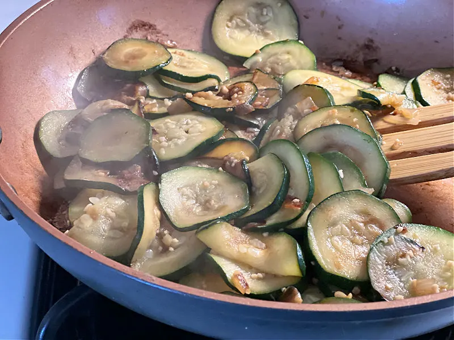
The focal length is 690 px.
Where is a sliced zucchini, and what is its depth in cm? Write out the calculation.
Pixel: (255, 248)
Opposite edges: (198, 231), (305, 265)
Span in the image = √((305 − 198)² + (265 − 231)²) = 112 px
True span ≈ 5.5 cm
Depth = focal length × true span ÷ span in the image = 690 × 5.5 ÷ 112 = 33.9 cm
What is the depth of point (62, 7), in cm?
45.3
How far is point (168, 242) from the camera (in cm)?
35.0
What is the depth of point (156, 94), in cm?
45.9
